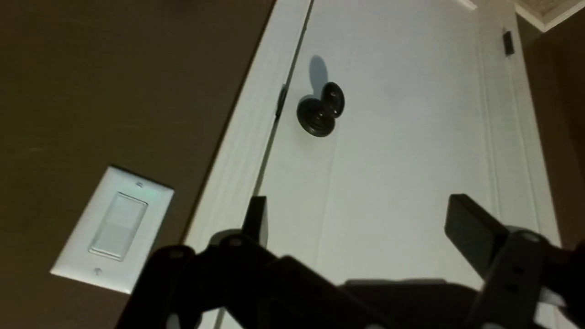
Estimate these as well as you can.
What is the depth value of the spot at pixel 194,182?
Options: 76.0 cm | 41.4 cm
41.4 cm
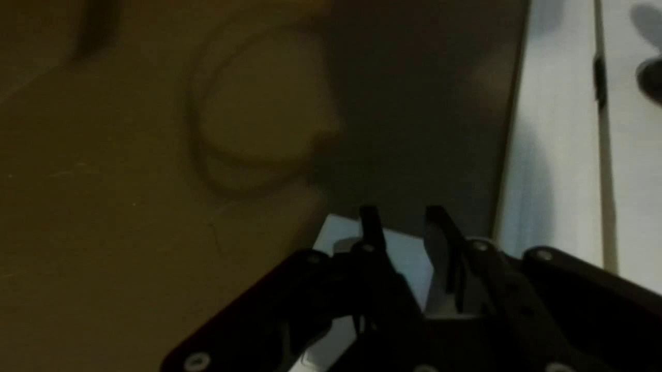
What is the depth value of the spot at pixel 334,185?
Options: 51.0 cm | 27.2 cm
27.2 cm
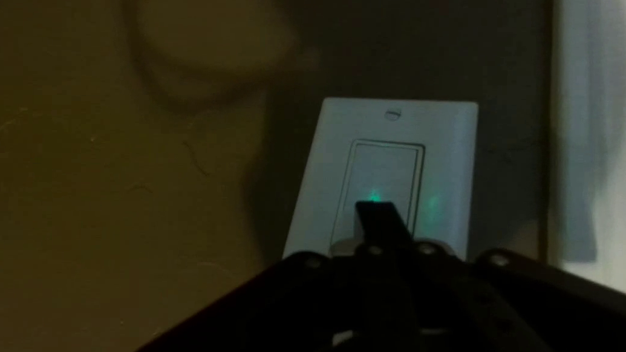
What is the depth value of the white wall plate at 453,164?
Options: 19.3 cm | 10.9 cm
19.3 cm
